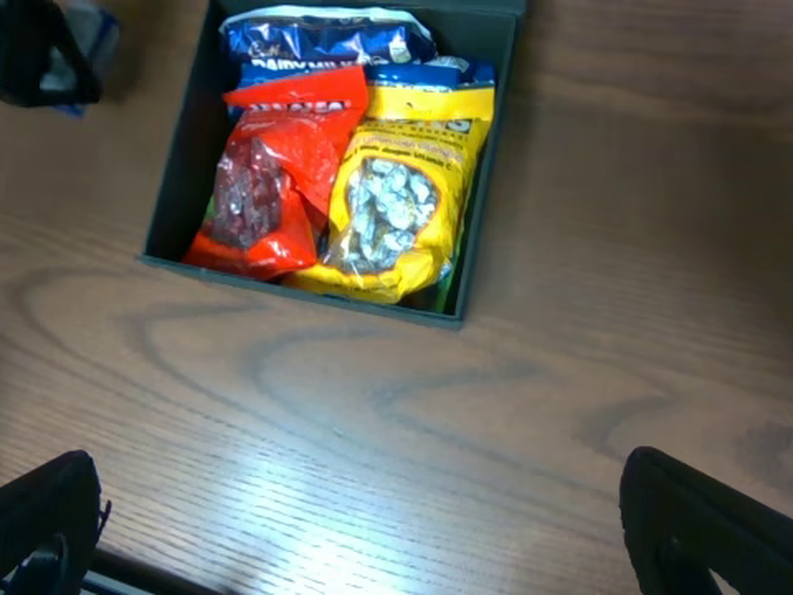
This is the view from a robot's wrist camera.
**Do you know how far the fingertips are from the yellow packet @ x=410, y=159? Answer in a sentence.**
The yellow packet @ x=410, y=159 lies roughly 25.6 cm from the fingertips.

